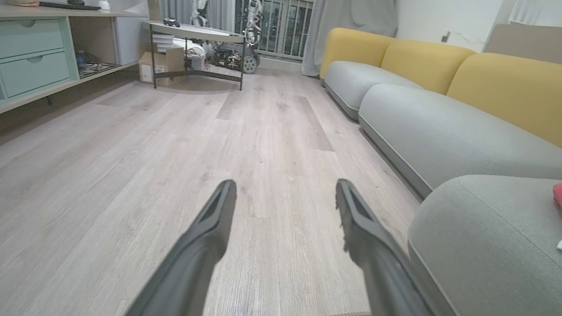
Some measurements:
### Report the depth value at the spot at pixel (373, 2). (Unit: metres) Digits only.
3.031

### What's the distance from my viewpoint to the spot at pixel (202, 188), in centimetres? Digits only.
97.8

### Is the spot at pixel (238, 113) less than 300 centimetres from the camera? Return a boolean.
true

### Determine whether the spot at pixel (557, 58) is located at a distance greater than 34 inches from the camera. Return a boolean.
true

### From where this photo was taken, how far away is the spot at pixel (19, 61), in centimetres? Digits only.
103.2

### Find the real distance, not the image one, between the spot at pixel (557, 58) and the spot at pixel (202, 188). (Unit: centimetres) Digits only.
198.0

